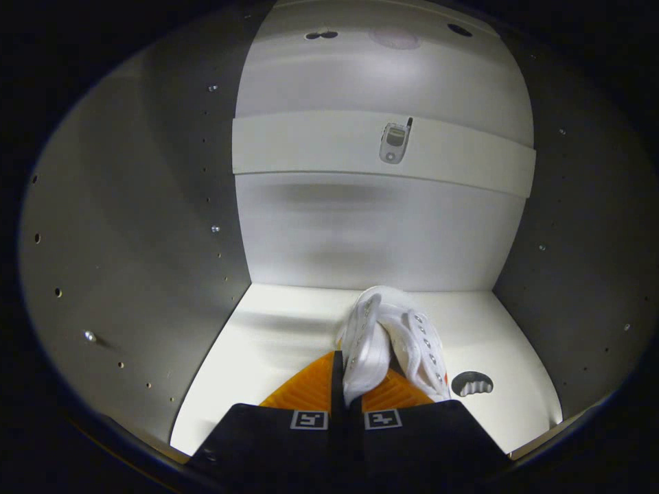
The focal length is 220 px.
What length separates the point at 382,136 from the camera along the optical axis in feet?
0.596

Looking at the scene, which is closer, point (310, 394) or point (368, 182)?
point (310, 394)

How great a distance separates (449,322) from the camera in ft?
0.679

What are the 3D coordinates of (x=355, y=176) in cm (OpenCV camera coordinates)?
(2.4, -7.8, 20.6)

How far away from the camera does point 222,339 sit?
19.2 cm

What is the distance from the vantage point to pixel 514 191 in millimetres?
183

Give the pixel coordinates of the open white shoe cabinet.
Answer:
[287,329]

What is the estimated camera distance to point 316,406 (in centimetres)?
7.1

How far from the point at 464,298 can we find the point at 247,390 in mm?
269

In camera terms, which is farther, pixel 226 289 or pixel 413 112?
pixel 226 289

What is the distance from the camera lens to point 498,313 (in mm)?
206

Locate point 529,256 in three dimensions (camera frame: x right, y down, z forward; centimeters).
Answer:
(22.7, 1.0, 18.2)

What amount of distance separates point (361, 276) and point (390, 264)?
0.128ft

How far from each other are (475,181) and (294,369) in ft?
0.888

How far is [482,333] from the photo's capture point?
7.10 inches

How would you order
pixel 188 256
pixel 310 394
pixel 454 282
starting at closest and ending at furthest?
pixel 310 394
pixel 188 256
pixel 454 282

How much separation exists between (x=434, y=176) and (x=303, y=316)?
0.706ft

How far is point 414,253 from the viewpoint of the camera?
0.791ft
